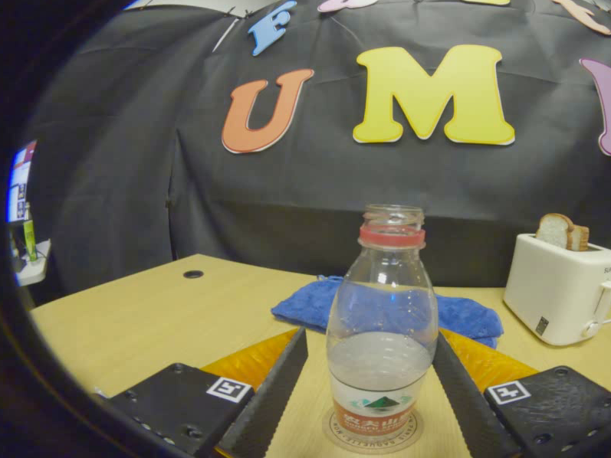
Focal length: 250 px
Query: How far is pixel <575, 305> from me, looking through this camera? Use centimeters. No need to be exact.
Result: Around 15 centimeters.
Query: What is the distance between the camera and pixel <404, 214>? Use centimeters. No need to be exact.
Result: Around 11 centimeters.
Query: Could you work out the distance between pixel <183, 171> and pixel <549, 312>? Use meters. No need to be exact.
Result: Around 1.18 meters.
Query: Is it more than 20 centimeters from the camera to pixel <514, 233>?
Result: Yes.
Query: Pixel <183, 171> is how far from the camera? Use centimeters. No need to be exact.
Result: Around 91 centimeters.
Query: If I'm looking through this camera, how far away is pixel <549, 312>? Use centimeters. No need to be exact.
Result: Around 20 centimeters.
